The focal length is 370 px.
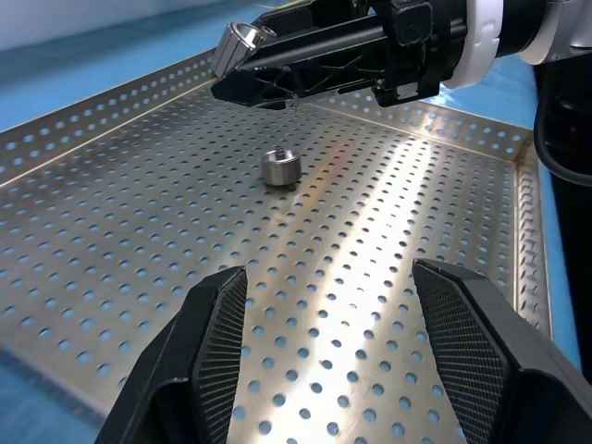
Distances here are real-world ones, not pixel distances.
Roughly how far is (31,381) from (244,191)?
18.5cm

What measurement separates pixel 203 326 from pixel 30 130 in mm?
331

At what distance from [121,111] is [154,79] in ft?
0.201

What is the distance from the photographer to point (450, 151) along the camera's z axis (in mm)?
382

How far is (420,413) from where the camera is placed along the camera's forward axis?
7.39 inches

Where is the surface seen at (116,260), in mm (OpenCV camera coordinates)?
(-120, 24, 242)

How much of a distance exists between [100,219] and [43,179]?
71 mm

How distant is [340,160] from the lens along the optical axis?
346mm

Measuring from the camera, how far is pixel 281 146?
0.356m

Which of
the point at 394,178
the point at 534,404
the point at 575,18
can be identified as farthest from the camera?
the point at 394,178

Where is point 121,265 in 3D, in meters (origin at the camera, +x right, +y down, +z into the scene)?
(-0.116, 0.027, 0.242)

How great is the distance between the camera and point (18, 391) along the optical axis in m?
0.177

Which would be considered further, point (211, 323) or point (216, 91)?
point (216, 91)

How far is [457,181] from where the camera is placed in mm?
344

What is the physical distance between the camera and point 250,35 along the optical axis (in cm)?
16.7

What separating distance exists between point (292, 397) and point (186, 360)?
5.54 inches

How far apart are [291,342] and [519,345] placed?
15.8 centimetres

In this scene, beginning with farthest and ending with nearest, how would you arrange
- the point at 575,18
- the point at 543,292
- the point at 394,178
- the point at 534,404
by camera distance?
the point at 394,178 > the point at 543,292 > the point at 575,18 > the point at 534,404

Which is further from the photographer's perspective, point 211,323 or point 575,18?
point 575,18

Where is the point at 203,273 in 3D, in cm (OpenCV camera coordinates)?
(-6.0, 3.2, 24.0)

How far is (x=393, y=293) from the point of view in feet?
0.791

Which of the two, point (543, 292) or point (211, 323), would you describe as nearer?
point (211, 323)

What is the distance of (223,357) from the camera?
0.258 ft
